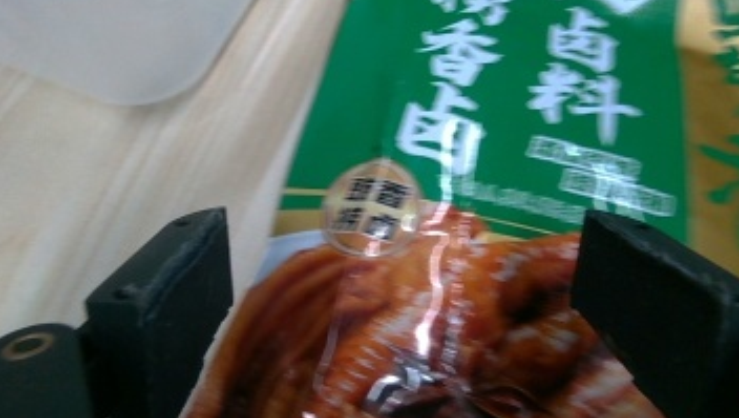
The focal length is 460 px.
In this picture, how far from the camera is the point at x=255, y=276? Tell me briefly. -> It's roughly 0.116 metres from the lens.
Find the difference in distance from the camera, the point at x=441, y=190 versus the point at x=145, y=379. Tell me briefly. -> The gap is 0.061 metres.
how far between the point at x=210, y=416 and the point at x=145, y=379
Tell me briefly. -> Just about 0.045 metres.
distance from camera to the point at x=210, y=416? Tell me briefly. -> I'd estimate 0.099 metres.
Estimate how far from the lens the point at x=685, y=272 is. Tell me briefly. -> It's 0.066 metres away.
